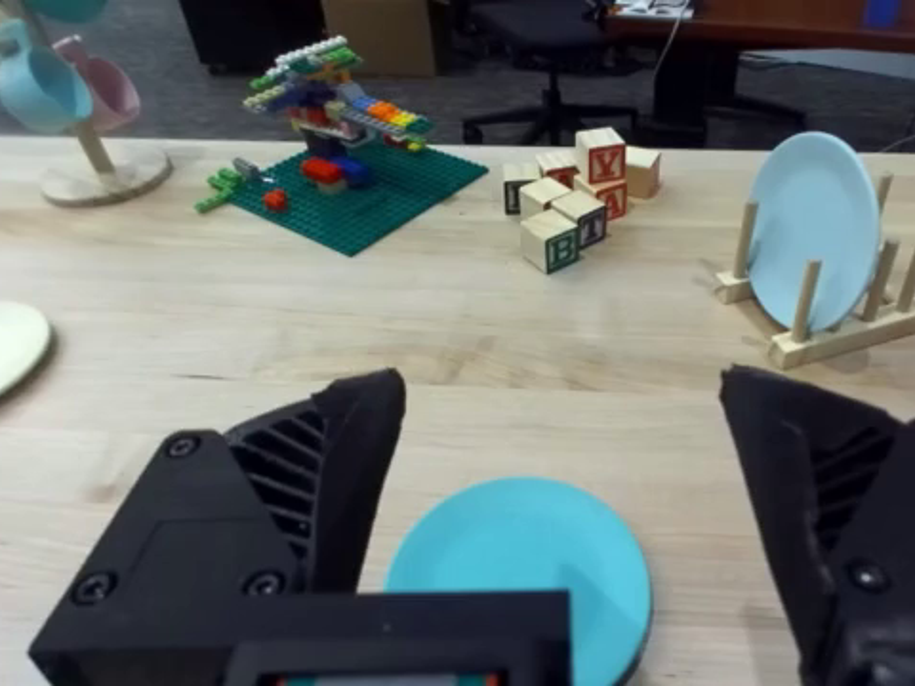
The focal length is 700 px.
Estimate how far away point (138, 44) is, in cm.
353.3
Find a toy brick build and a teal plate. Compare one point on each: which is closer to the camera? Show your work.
Toy brick build: at (332, 141), depth ≈ 58.5 cm
Teal plate: at (517, 574), depth ≈ 30.6 cm
Depths: 30.6 < 58.5
Closer to the camera: teal plate
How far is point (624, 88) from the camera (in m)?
3.078
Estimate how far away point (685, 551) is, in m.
0.321
